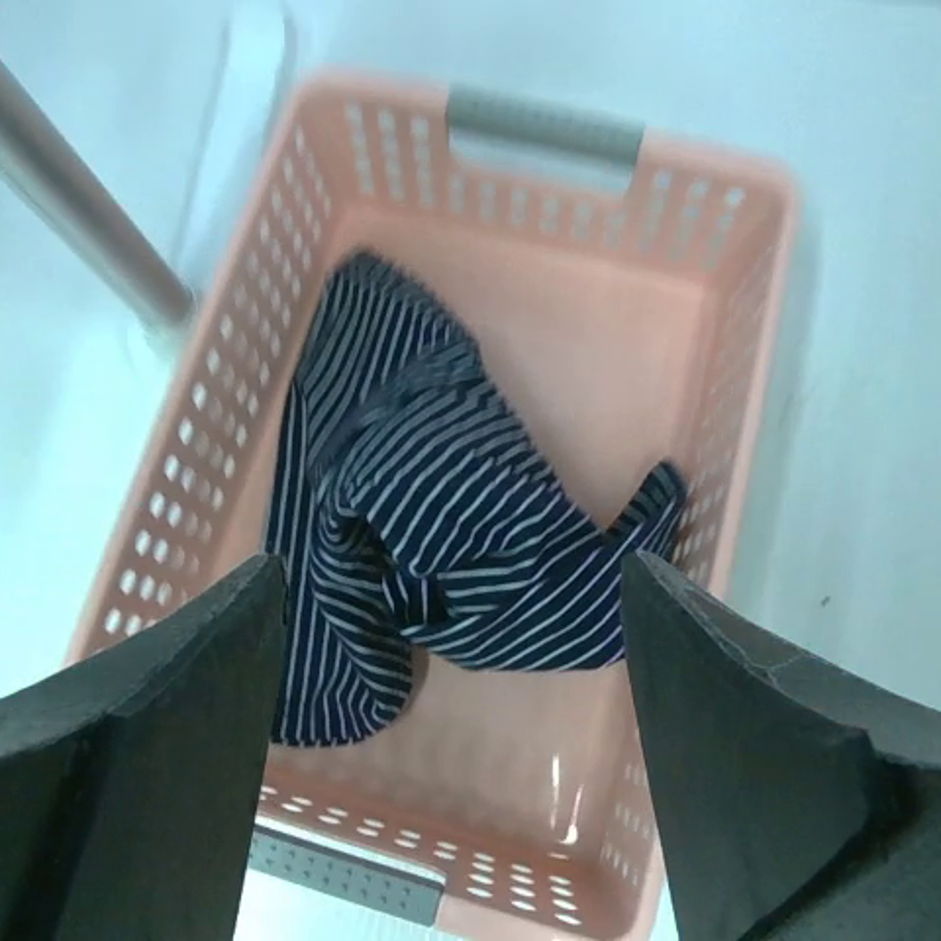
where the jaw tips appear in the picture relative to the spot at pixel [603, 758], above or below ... above
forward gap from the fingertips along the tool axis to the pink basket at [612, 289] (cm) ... 24.3
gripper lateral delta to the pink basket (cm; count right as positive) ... 7.4
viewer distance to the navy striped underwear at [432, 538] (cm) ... 27.6
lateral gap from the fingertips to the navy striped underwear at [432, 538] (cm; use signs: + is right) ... -0.8
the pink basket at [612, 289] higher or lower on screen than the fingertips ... higher
